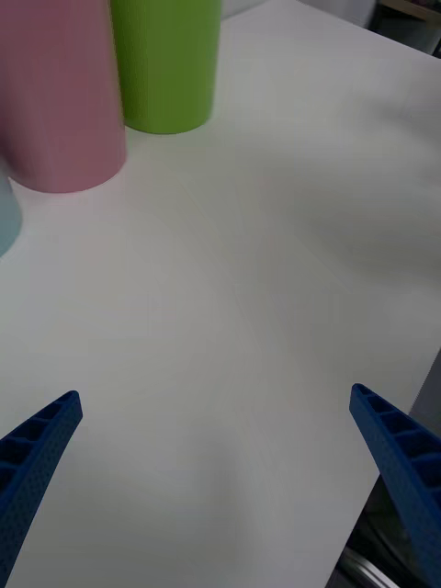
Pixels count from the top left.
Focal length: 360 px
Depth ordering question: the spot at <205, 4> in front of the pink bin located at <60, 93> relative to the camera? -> No.
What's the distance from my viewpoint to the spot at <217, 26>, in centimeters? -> Roughly 42.7 centimeters from the viewpoint.
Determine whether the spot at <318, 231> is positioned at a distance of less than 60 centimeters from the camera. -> Yes.
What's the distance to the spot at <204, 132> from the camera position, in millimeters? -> 504 millimeters, roughly.
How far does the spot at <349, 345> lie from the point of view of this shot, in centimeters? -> Its depth is about 34.1 centimeters.
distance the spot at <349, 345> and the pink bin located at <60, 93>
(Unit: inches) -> The distance is about 14.0 inches.
